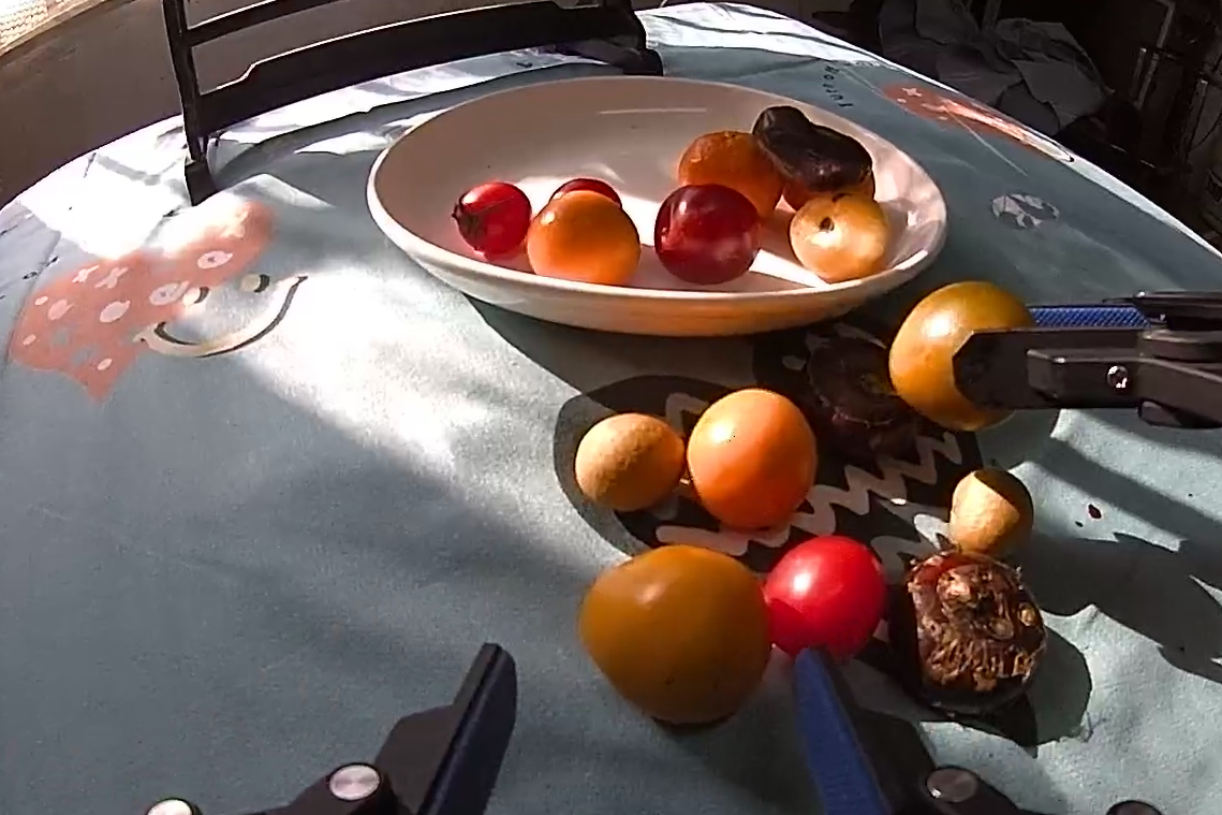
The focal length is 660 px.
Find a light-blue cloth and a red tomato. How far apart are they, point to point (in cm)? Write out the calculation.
Light-blue cloth: pixel (192, 579), depth ≈ 15.0 cm
Red tomato: pixel (705, 226), depth ≈ 21.4 cm
Offset in the image plane ≈ 18.7 cm
Depth offset = 21.4 - 15.0 = 6.4 cm
Straight-line distance = √(offset in the image plane² + depth offset²) = √(18.7² + 6.4²) = 19.8 cm
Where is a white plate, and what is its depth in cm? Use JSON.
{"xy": [621, 133], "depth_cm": 33.9}
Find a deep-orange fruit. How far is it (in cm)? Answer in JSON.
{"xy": [722, 158], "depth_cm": 25.0}
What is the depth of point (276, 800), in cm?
11.9
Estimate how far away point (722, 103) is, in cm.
34.7
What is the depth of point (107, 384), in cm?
19.3
